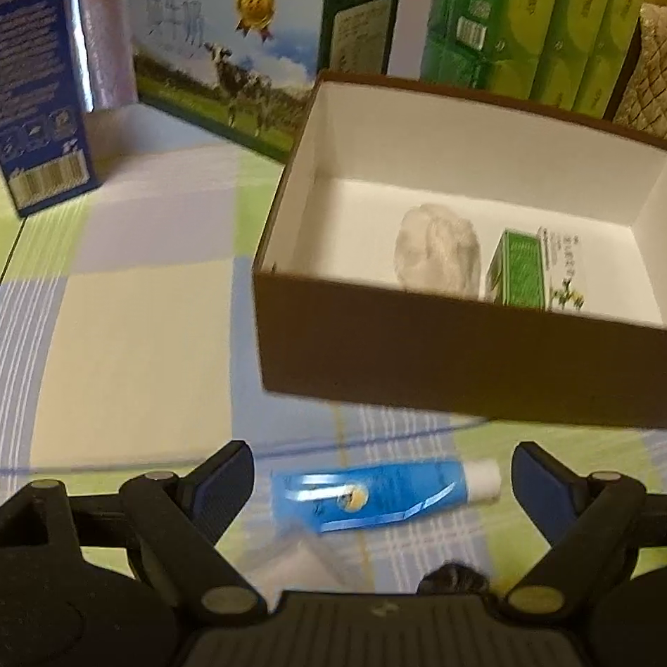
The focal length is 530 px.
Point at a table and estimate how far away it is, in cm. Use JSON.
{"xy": [45, 335], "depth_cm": 34.8}
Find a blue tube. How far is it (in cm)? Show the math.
Position in the image: (384, 493)
Opposite edges: (272, 503), (500, 487)
Size in pixels = sqrt((500 - 272)^2 + (503 - 487)^2) = 229 px
Real size ≈ 14.0 cm
Depth = focal length * real size / size in pixels = 530 * 14.0 / 229 = 32.4 cm
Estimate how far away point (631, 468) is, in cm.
34.6
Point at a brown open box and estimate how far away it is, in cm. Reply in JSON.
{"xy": [504, 361], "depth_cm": 30.3}
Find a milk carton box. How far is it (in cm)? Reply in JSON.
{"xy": [250, 32], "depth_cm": 40.9}
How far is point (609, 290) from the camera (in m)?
0.457
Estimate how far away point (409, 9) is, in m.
1.179
